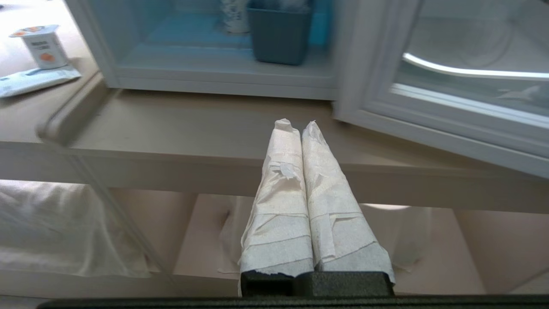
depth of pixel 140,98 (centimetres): 44
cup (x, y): 41,45
